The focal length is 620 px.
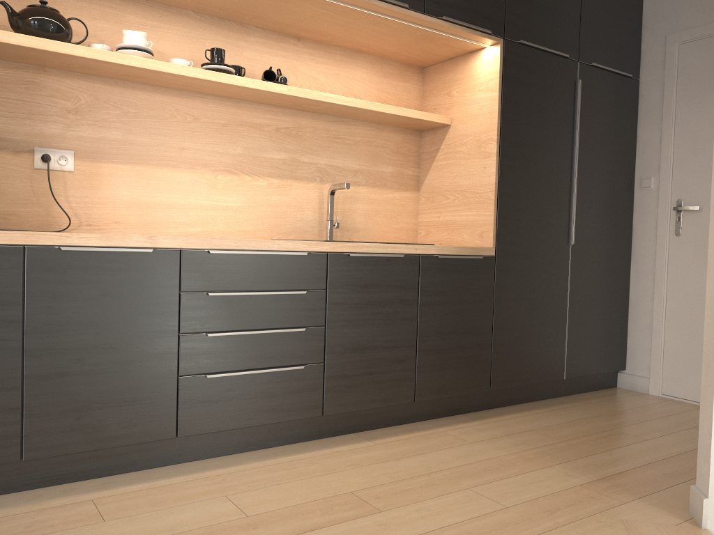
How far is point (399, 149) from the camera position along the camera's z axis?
11.5ft

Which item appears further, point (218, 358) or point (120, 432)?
point (218, 358)

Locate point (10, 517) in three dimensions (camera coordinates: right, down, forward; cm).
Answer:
(-103, 74, 183)

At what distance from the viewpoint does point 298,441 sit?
8.52 ft

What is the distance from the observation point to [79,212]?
2.58m

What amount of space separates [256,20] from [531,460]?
2.30m

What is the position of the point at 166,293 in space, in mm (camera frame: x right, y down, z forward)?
(-678, 93, 2207)

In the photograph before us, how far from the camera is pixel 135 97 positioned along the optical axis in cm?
268

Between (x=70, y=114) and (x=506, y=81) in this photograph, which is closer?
(x=70, y=114)

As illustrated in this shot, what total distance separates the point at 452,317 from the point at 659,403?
1.43 meters

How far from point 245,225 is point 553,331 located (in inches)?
69.9

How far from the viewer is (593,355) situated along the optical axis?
3.64 meters

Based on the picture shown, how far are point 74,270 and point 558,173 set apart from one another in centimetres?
250

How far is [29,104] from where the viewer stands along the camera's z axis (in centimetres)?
246

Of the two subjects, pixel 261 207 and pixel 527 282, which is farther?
pixel 527 282

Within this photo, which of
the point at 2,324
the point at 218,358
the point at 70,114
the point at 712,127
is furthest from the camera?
the point at 712,127

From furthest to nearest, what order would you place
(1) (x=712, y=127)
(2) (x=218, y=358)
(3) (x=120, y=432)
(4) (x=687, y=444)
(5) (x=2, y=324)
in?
(1) (x=712, y=127)
(4) (x=687, y=444)
(2) (x=218, y=358)
(3) (x=120, y=432)
(5) (x=2, y=324)

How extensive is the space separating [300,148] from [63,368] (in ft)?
5.29

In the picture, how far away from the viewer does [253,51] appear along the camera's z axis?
298 cm

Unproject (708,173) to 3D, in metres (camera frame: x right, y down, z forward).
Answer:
(1.96, -0.53, 3.45)

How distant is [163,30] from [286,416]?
1769 millimetres

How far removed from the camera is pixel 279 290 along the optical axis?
8.15ft

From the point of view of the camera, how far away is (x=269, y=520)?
1863 millimetres
